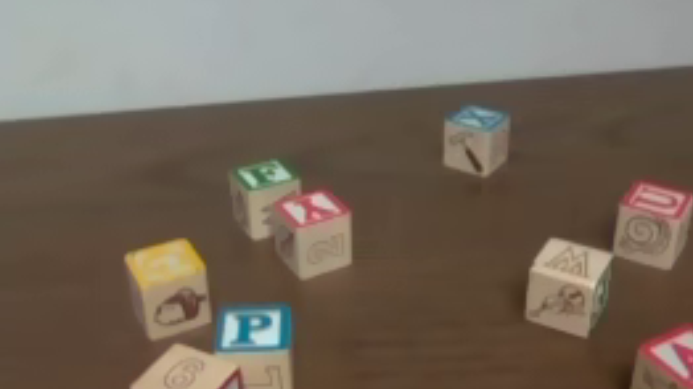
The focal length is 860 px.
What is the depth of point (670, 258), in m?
0.423
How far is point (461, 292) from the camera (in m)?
0.415
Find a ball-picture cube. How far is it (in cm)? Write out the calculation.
Position in the image: (170, 271)
Opposite edges: (133, 297), (208, 279)
Apparent span = √((208 − 133)² + (297 − 279)²) = 77 px
True span ≈ 3.3 cm
Distance from the camera = focal length × true span ÷ apparent span = 860 × 3.3 ÷ 77 = 36.9 cm
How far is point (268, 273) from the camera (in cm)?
43.2
